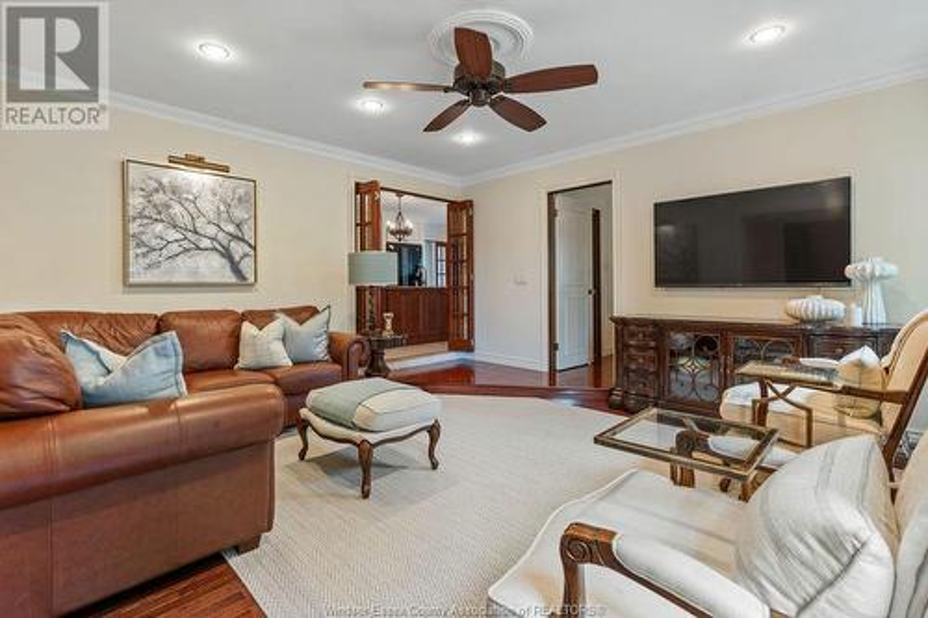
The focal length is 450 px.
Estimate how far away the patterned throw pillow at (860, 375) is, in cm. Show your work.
Edges: (863, 345), (859, 419)
Physical size: about 36.0 cm
Size in pixels = sqrt((863 - 859)^2 + (419 - 345)^2) = 74 px
Depth = focal length * physical size / size in pixels = 450 * 36.0 / 74 = 218.9 cm
